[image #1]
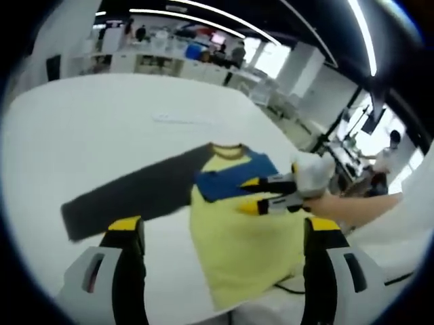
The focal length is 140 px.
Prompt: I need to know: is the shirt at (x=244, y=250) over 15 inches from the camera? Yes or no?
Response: No

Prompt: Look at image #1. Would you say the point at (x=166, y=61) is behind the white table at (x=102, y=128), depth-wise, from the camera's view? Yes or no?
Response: Yes

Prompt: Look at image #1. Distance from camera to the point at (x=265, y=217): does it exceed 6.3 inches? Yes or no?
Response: Yes

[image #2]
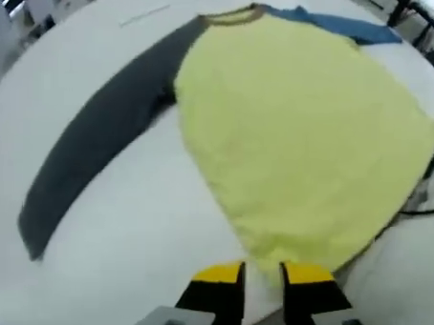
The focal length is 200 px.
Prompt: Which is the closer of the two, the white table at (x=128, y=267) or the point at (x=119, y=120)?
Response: white table at (x=128, y=267)

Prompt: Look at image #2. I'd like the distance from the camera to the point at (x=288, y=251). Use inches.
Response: 6.0

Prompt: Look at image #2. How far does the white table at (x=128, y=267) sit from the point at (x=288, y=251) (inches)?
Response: 5.7

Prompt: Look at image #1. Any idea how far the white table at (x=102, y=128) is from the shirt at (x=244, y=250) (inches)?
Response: 20.3

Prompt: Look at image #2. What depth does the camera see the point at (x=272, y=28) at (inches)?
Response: 11.5

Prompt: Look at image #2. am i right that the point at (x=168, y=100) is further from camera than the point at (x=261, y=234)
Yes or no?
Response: Yes

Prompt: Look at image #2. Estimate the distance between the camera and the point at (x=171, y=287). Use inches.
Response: 5.8

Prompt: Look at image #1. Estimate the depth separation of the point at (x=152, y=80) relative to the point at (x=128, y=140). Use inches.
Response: 14.4

